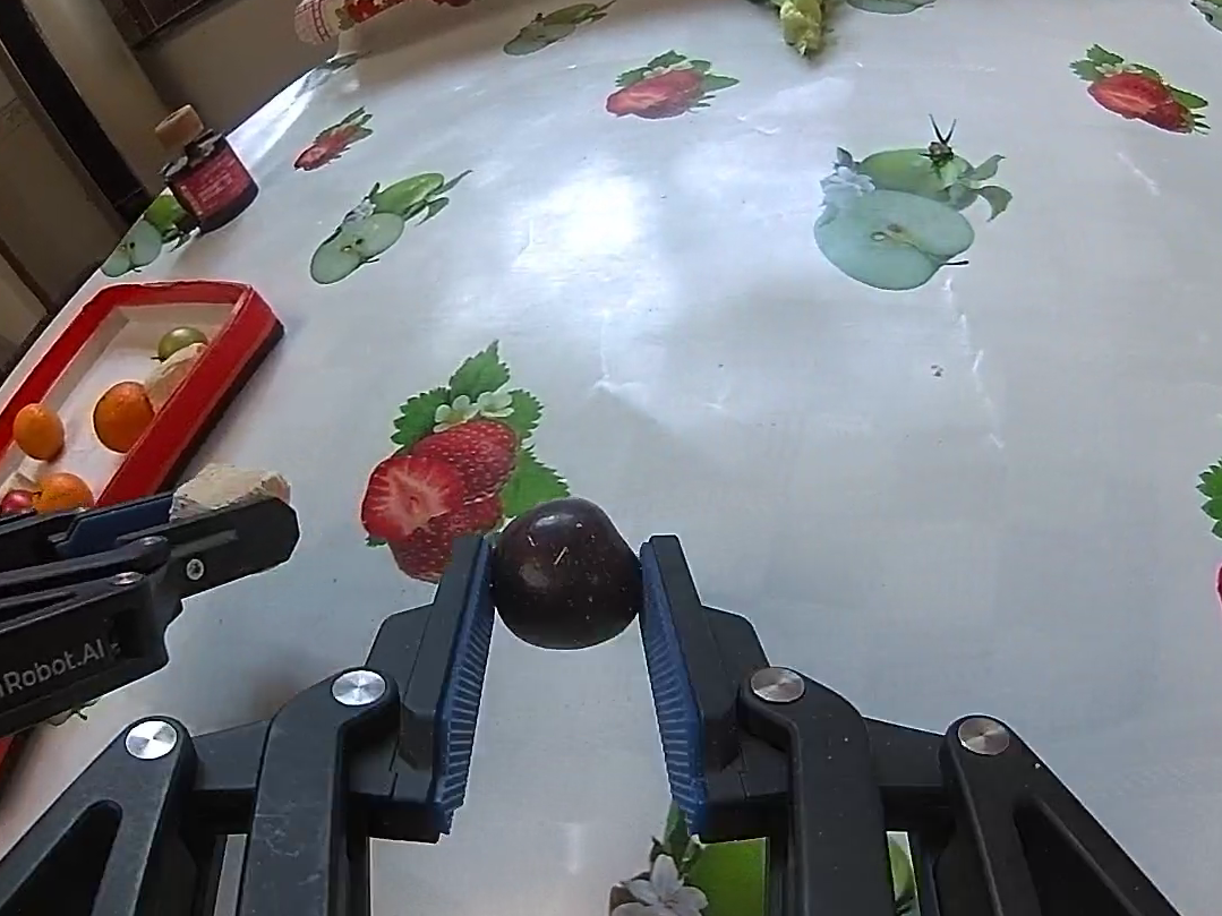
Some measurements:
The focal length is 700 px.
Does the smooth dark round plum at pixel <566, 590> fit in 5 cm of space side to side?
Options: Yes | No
Yes
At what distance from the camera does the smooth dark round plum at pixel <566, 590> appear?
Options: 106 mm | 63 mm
106 mm
